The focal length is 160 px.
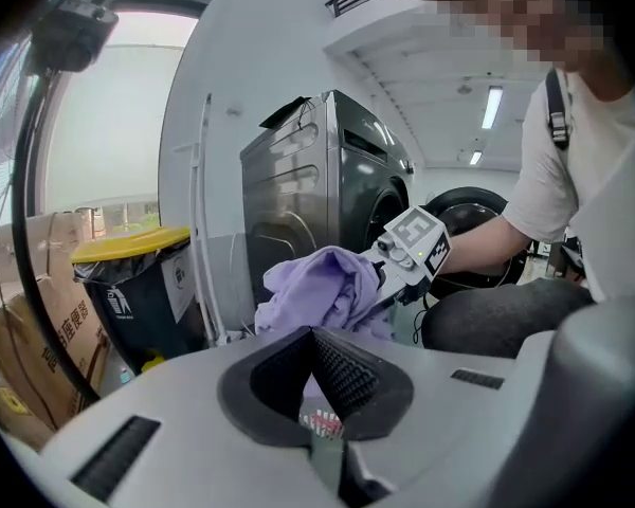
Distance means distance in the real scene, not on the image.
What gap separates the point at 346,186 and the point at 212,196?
0.71 m

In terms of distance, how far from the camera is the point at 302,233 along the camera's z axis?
36.4cm

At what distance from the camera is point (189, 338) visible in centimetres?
45.8

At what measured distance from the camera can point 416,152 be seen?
12.206 feet

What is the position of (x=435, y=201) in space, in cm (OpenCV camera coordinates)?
(45.9, -20.0, 52.5)

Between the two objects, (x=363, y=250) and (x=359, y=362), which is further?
(x=363, y=250)

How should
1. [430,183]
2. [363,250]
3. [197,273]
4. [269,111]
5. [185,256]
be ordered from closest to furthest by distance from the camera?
[363,250] < [197,273] < [185,256] < [269,111] < [430,183]

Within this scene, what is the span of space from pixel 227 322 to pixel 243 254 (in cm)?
31.2

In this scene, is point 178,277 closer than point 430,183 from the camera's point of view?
Yes

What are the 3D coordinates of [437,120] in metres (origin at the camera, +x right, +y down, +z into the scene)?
(2.419, -2.640, 2.168)

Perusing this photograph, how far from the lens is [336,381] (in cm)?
8.1

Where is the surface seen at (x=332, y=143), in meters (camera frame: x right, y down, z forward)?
(0.029, -0.201, 0.254)

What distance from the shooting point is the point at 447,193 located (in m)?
0.49

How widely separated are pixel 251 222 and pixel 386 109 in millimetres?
3074

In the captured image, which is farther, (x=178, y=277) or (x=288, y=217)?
(x=178, y=277)

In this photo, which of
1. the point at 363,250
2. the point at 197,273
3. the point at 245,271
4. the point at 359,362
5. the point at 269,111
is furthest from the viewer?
the point at 269,111

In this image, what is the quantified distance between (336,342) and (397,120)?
382.9cm

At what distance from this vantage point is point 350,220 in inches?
12.35

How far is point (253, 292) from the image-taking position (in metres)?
0.68

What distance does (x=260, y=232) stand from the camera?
20.12 inches

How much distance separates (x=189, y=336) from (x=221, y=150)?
2.807ft

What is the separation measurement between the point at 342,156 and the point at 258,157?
1.053 feet

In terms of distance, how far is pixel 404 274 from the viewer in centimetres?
21.4
